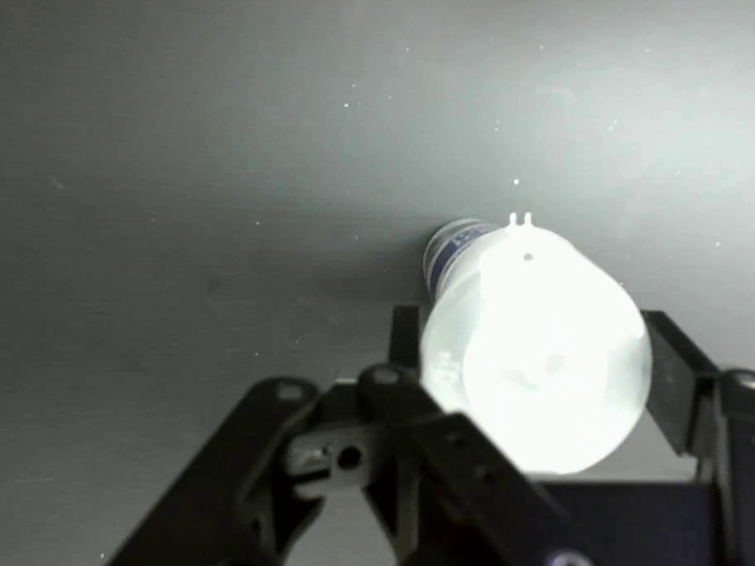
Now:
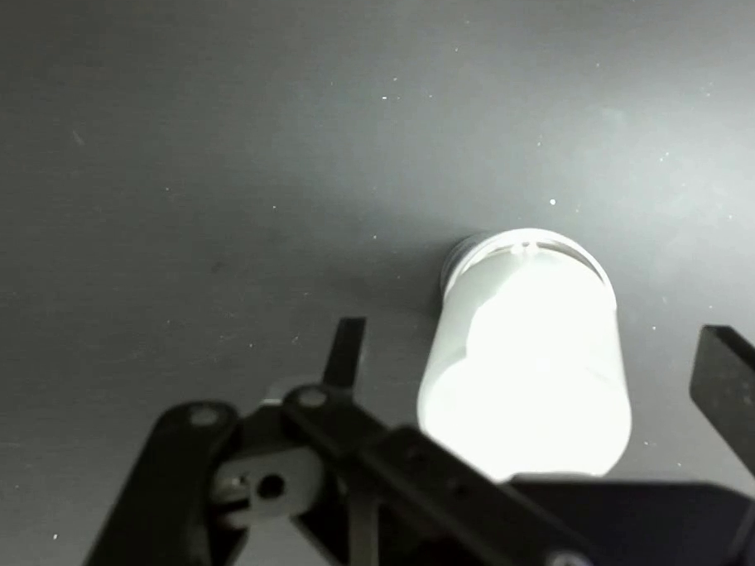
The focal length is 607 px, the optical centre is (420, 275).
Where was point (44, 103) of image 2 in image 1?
[15, 154]
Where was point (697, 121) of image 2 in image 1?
[639, 88]
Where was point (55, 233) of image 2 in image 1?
[50, 277]
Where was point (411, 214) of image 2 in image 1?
[387, 211]
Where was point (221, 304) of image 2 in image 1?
[222, 321]
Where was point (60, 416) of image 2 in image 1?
[87, 446]
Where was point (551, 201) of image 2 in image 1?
[515, 181]
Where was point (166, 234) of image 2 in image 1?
[158, 263]
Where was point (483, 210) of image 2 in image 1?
[454, 198]
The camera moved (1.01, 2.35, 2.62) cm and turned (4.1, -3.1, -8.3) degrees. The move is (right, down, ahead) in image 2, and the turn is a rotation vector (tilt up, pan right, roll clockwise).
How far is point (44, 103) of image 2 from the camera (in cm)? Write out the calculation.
In image 1: (15, 154)
Lens distortion: small
Without the rotation = (15, 154) rotated by (-4.1, 3.1, 8.3) degrees = (83, 150)
Parallax in y = 150 − 103 = 47 px
Pixels from centre = 150 − 275 = -125 px
Depth = (focal length × move down − pixels from centre × move ahead) / parallax = (607 × 2.35 − (-125) × 2.62) / 47 = (1426.45 − (-327.5)) / 47 = 1753.95 / 47 = 37.3 cm
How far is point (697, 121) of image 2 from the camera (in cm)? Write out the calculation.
In image 1: (639, 88)
Lens distortion: small
Without the rotation = (639, 88) rotated by (-4.1, 3.1, 8.3) degrees = (695, 167)
Parallax in y = 167 − 121 = 46 px
Pixels from centre = 167 − 275 = -108 px
Depth = (focal length × move down − pixels from centre × move ahead) / parallax = (607 × 2.35 − (-108) × 2.62) / 46 = (1426.45 − (-282.96)) / 46 = 1709.41 / 46 = 37.2 cm
